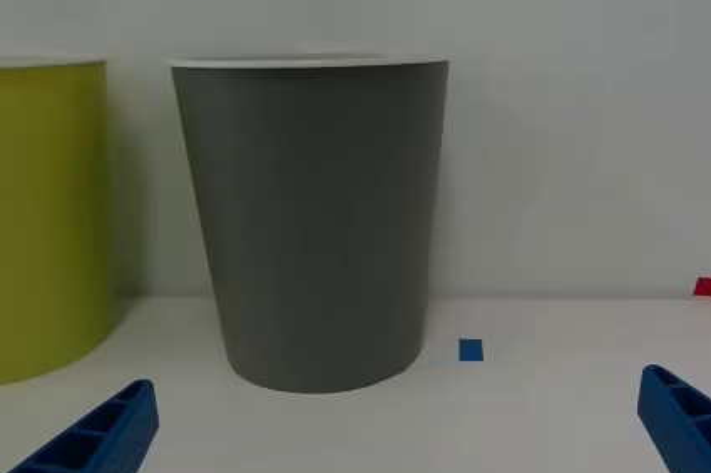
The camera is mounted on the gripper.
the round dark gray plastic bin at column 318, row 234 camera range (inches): 16
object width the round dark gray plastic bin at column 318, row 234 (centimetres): 16
